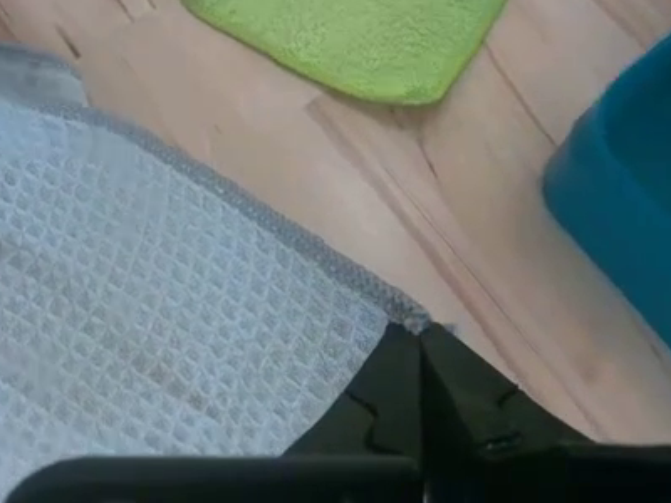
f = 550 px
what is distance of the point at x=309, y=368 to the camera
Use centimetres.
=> It's 19.6 centimetres away.
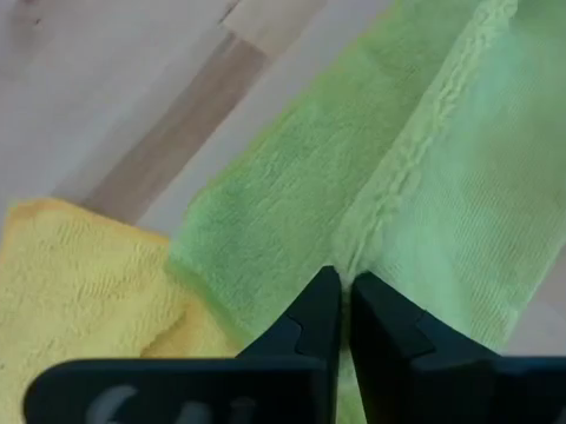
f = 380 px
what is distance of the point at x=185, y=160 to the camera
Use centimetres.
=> It's 19.2 centimetres away.
